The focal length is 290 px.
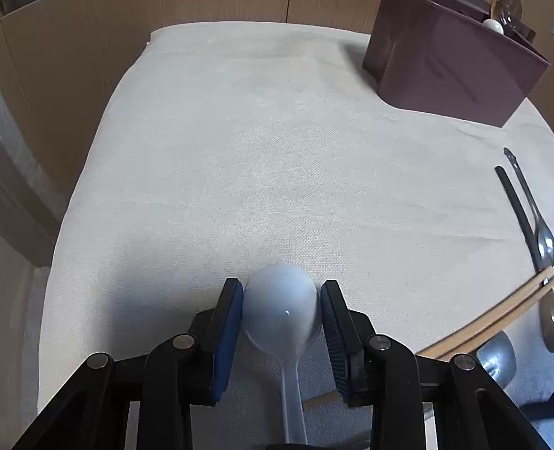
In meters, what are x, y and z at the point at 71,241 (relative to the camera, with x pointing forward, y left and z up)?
(0.138, 0.119, -0.011)

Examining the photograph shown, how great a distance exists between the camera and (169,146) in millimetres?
177

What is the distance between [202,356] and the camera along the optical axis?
7.4 cm

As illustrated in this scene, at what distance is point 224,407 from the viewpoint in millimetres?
105

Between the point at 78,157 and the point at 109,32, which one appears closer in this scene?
the point at 109,32

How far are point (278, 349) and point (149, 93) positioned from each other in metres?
0.215

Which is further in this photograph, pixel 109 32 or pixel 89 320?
pixel 109 32

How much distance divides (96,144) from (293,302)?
179 mm

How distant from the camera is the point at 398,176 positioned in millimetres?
182

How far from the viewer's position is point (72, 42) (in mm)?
276

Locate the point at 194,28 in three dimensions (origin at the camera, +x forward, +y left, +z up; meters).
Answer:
(0.283, 0.102, 0.237)

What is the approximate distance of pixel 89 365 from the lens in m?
0.063

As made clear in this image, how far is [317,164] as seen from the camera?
17.8cm

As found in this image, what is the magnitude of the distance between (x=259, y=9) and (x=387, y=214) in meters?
0.308

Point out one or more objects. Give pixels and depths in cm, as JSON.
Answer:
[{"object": "cream tablecloth", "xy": [232, 155], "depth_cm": 17.6}, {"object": "maroon utensil holder", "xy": [449, 66], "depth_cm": 18.2}, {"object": "pale blue-grey spoon", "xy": [282, 313], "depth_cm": 10.8}]

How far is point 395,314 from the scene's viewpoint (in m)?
0.133

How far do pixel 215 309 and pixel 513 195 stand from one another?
24.8 centimetres

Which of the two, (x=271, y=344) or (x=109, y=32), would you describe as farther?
(x=109, y=32)
